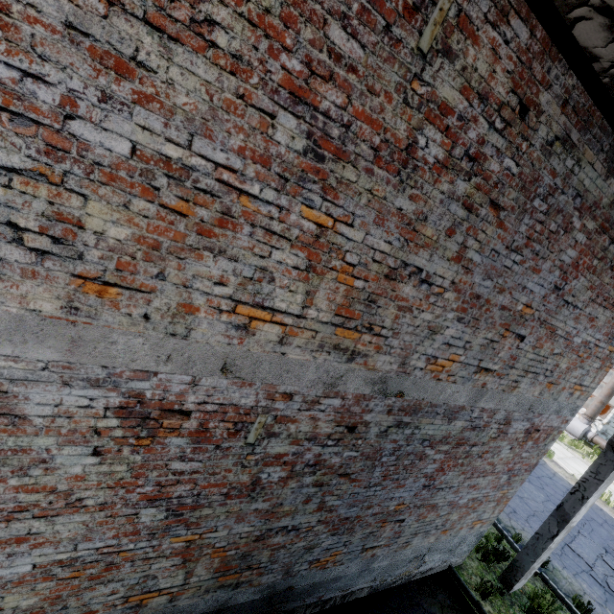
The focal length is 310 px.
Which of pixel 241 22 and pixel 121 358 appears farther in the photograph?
pixel 121 358

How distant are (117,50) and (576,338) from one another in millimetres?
6352

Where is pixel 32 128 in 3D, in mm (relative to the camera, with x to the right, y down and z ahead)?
(-1380, -898, 1541)

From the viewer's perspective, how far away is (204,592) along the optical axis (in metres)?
3.75

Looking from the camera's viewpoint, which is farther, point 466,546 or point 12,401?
point 466,546

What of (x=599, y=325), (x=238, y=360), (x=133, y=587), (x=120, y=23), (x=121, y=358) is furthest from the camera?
(x=599, y=325)

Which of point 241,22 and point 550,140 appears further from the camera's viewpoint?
point 550,140

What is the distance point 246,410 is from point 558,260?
406cm

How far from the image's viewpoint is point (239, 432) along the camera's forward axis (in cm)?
290

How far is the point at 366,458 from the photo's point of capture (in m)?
3.91

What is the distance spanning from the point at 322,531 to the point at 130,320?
3.96 m

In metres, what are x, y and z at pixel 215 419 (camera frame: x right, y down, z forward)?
(-0.82, 1.00, 2.73)

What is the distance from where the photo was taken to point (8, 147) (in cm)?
154

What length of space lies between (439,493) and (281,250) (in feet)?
17.1

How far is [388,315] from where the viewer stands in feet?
9.93

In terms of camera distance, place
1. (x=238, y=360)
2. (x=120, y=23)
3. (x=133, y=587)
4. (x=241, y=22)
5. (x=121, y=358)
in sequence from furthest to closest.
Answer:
(x=133, y=587) > (x=238, y=360) > (x=121, y=358) > (x=241, y=22) > (x=120, y=23)

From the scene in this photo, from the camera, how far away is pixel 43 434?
7.20ft

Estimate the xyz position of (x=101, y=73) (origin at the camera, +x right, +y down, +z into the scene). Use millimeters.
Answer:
(-1043, -1185, 1557)

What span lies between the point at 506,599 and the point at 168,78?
35.4 feet

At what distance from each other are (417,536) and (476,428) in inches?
100

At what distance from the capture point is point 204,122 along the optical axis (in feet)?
5.93

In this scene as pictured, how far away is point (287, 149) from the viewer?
2043 mm

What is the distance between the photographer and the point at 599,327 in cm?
496
